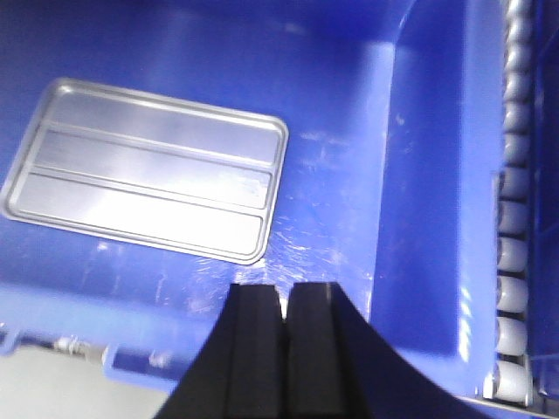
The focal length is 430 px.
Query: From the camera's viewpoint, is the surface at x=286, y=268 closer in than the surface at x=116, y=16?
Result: yes
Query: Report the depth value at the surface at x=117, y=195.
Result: roughly 39.3 cm
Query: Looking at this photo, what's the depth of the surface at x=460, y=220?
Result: roughly 23.1 cm
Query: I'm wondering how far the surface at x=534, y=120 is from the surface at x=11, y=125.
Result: roughly 52.1 cm
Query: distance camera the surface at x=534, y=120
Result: roughly 44.5 cm
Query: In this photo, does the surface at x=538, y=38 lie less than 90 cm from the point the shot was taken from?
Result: yes
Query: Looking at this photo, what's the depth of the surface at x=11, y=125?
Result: roughly 42.1 cm
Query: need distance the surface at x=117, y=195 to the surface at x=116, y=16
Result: roughly 21.1 cm
